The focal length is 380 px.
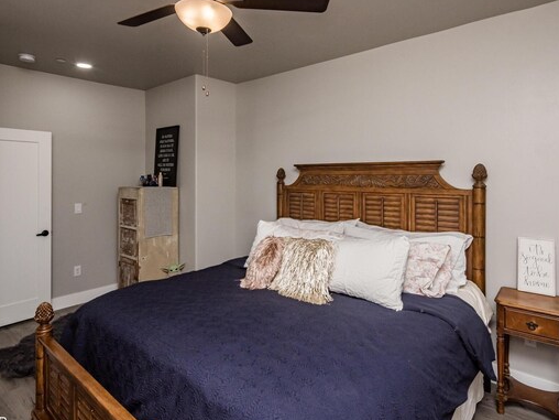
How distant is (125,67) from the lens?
3850mm

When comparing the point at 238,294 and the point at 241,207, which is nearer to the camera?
the point at 238,294

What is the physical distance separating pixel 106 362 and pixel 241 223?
2.62 metres

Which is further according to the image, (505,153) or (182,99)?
(182,99)

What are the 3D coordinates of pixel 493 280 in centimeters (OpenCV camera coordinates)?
(153, 50, 268)

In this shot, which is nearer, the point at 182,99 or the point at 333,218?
the point at 333,218

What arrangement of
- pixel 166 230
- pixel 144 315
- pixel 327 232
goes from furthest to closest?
pixel 166 230, pixel 327 232, pixel 144 315

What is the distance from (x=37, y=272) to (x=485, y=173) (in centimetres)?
439

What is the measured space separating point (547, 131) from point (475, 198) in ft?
1.96

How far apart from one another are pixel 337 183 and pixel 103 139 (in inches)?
117

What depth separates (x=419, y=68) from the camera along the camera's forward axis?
2.96 metres

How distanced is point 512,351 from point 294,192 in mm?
2226

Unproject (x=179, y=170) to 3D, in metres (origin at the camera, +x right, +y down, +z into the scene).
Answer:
(-1.14, -0.45, 4.31)

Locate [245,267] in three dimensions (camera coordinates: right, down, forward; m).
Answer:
(-0.27, 0.46, 3.02)

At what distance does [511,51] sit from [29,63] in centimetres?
424

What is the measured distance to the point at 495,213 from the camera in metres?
2.66

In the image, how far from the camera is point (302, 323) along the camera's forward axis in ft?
6.32

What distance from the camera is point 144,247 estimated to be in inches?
162

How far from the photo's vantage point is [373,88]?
3.24m

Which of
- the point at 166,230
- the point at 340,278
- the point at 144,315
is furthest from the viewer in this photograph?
the point at 166,230

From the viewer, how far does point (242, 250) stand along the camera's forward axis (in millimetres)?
4434

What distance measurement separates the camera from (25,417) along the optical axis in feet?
7.86

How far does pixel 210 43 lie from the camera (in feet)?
10.3
